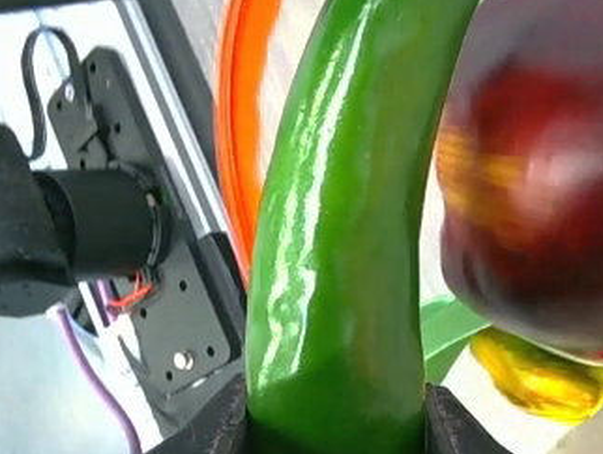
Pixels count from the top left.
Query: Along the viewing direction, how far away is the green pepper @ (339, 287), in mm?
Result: It's 105 mm away.
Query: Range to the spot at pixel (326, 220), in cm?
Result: About 10.5 cm.
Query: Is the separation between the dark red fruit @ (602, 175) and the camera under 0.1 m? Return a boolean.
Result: false
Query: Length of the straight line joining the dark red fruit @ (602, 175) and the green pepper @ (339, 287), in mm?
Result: My estimate is 62 mm.
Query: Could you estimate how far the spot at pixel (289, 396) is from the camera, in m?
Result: It's 0.108 m away.
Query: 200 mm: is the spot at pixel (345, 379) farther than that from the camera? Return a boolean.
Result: false
